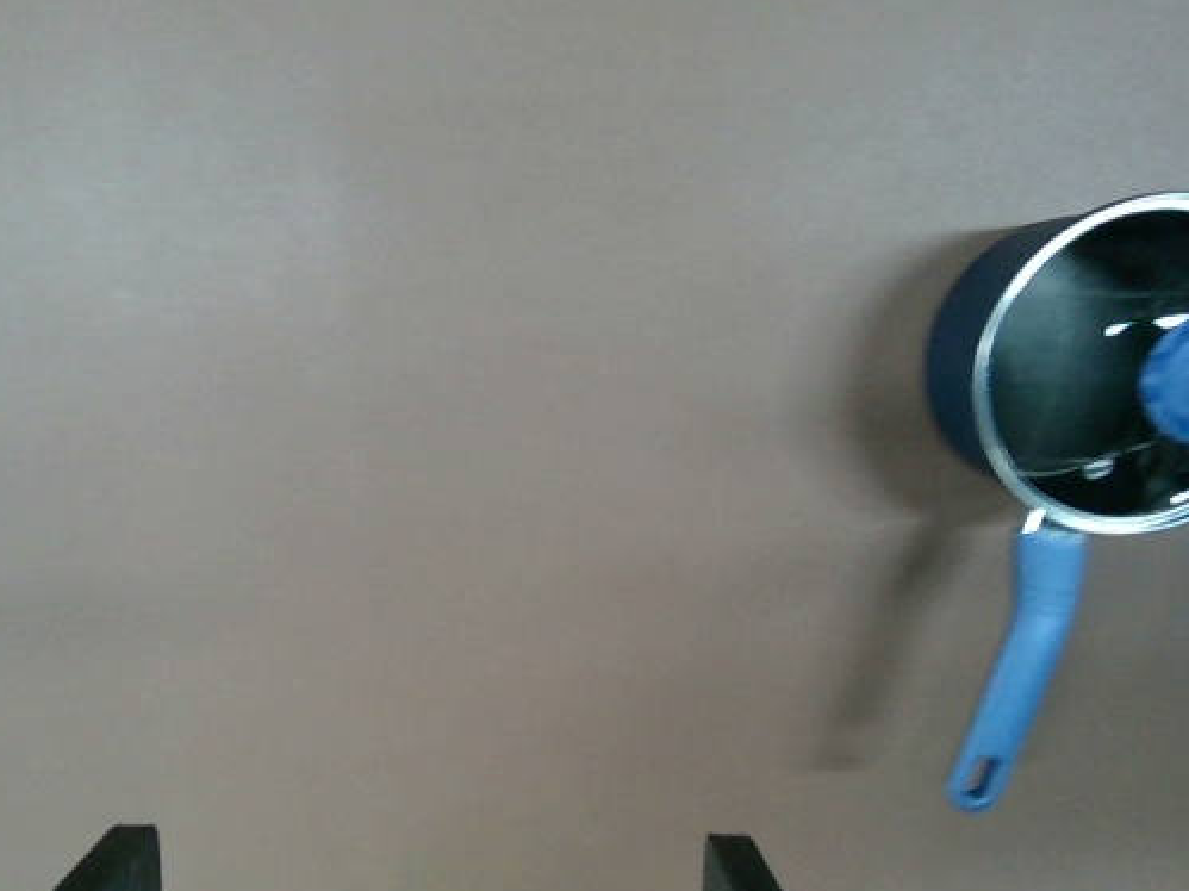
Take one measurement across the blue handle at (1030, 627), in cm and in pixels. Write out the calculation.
True span ≈ 16.6 cm
Edge pixels: (980, 809), (1059, 527)
Span in pixels = sqrt((1059 - 980)^2 + (809 - 527)^2) = 293 px
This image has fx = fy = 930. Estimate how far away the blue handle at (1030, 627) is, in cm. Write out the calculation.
Distance = focal length * true span / span in pixels = 930 * 16.6 / 293 = 52.7 cm
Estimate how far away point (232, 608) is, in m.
0.614
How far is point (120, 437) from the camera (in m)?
0.587
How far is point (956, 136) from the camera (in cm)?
52.2
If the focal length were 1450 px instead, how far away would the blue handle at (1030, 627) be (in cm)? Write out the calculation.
Distance = focal length * true span / span in pixels = 1450 * 16.6 / 293 = 82.2 cm
